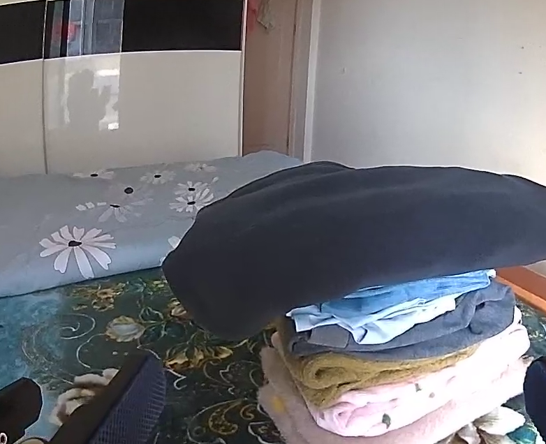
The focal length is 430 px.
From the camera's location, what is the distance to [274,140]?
3.978m

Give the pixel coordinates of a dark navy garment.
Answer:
[370, 237]

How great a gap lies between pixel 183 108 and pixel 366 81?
1534 mm

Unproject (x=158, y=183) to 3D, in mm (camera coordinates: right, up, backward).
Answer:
(-400, 134, -1452)

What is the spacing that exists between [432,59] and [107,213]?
6.887 feet

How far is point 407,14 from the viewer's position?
8.134 ft

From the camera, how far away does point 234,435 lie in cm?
45.2

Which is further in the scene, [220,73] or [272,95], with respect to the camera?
[272,95]

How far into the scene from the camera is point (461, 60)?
2.114 meters

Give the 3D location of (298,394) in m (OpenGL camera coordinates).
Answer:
(0.023, -0.185, -0.433)

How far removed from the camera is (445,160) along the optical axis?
234.5 cm

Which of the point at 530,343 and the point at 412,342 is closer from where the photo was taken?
the point at 412,342

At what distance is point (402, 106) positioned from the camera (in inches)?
104.35

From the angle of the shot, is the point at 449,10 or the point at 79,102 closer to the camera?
the point at 79,102

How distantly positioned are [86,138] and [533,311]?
1926 mm

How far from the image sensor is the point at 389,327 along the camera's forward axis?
388mm

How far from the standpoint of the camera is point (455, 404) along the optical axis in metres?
0.424

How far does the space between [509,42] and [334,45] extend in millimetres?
1791
